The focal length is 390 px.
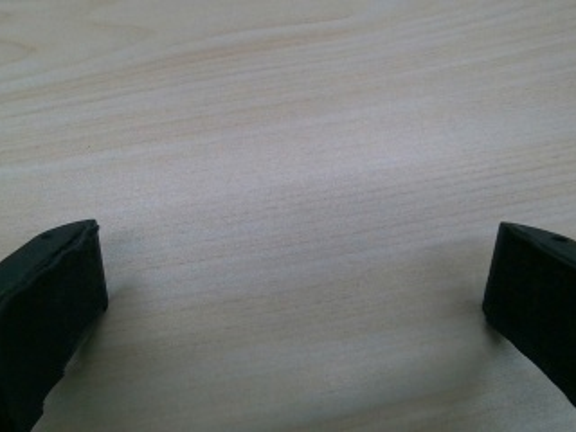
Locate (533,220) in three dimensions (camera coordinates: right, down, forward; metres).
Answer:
(0.067, 0.001, 0.112)

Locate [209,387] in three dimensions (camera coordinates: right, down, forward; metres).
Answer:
(-0.018, 0.039, 0.088)

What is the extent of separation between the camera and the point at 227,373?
0.294 ft

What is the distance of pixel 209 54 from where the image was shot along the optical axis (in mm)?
133

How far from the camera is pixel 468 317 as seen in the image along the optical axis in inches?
3.93

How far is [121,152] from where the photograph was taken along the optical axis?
0.114 m

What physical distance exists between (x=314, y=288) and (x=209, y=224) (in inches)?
1.29

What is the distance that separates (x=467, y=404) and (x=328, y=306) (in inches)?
1.46

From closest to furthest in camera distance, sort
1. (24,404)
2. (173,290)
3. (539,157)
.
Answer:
(24,404) < (173,290) < (539,157)

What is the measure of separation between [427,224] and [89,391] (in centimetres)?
9.5

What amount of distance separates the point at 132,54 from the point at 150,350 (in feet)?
0.325

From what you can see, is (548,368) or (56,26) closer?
(548,368)

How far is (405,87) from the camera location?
132 millimetres

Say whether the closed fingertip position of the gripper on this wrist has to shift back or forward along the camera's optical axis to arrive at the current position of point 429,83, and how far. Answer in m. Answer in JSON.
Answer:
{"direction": "forward", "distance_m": 0.019}

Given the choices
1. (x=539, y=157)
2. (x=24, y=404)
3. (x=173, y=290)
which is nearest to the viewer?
(x=24, y=404)

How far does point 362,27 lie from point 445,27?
0.099 ft

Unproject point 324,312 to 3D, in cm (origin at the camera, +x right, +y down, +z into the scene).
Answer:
(0.9, 2.4, 9.8)

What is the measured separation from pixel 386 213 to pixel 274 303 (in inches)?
1.58

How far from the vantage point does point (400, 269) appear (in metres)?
0.104

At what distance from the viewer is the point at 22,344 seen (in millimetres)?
57

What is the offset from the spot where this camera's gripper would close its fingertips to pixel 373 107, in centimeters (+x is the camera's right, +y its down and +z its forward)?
(2.6, -4.2, 1.3)

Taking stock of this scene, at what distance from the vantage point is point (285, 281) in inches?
3.95

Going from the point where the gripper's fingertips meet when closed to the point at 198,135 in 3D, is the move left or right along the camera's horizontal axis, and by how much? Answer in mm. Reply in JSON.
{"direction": "left", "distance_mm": 28}

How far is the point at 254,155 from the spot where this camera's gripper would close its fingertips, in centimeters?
2.8

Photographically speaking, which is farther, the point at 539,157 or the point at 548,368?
the point at 539,157

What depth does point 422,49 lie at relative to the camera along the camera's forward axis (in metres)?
0.140
